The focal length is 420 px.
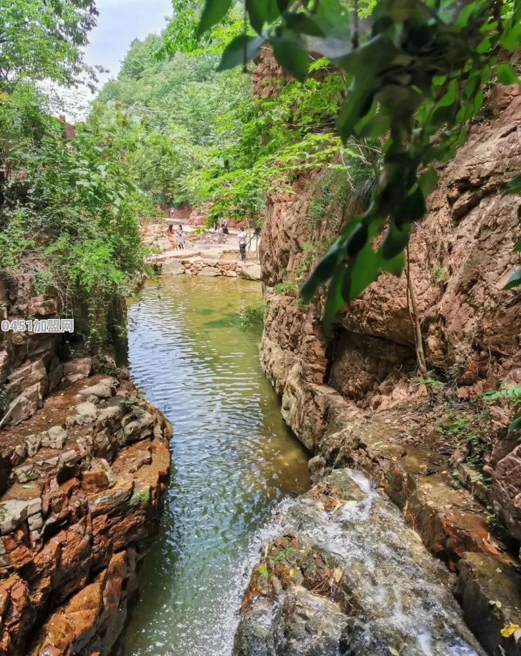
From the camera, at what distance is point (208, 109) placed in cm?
2439

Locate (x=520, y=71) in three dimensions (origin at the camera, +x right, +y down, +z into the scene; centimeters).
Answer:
(266, -264, 434)

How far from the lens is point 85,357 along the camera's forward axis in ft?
23.8

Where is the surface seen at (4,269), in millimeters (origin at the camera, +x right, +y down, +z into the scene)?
(-3613, -830, 5953)

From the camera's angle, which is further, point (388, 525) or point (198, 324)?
point (198, 324)

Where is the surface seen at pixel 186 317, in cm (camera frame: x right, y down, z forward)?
(-259, -37, 1473)

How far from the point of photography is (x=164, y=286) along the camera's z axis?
62.1 feet

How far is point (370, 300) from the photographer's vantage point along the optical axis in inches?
209

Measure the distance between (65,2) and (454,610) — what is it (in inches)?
527

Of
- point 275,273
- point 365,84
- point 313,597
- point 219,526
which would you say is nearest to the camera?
point 365,84

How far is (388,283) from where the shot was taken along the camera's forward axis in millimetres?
5129

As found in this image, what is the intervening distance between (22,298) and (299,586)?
206 inches

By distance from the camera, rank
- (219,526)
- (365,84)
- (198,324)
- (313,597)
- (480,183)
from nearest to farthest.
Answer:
(365,84) → (313,597) → (480,183) → (219,526) → (198,324)

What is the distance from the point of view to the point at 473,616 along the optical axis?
8.99ft

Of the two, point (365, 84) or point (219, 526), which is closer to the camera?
point (365, 84)

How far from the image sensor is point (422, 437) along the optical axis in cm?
434

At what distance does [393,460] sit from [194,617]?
257cm

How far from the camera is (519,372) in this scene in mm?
3221

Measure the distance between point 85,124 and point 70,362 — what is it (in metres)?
4.19

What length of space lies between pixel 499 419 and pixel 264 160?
152 inches

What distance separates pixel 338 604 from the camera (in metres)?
3.20

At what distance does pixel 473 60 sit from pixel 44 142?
766cm

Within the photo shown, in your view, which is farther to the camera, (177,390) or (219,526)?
(177,390)
